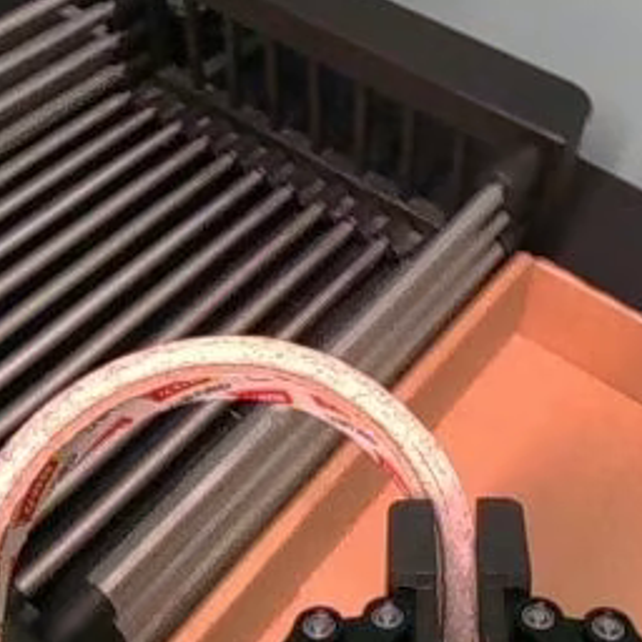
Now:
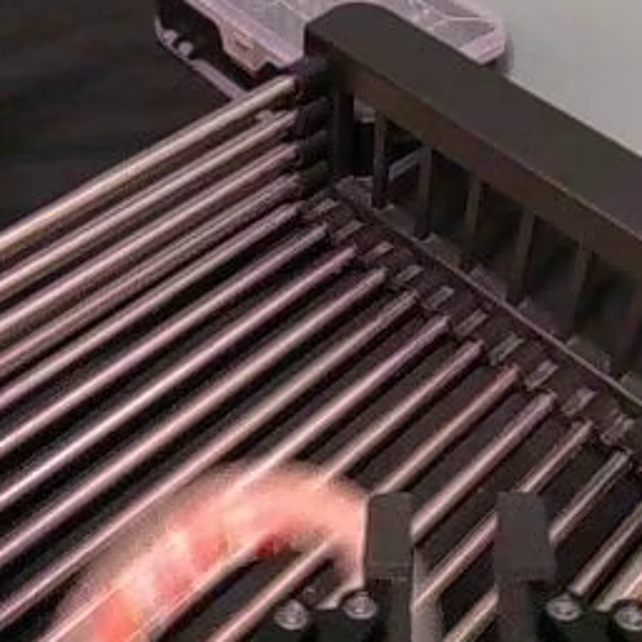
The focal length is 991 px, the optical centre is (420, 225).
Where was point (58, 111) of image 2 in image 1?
out of view
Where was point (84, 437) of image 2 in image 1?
out of view
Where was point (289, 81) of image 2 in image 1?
out of view
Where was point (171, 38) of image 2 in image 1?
out of view
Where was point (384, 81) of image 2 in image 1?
out of view
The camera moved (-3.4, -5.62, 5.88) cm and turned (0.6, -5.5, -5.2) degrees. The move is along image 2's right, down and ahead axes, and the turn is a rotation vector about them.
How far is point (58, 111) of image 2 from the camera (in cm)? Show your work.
In image 1: out of view, so can't triangulate
Depth by eye ≈ 45.0 cm
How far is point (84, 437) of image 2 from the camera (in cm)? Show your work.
In image 1: out of view, so can't triangulate
Depth by eye ≈ 31.4 cm
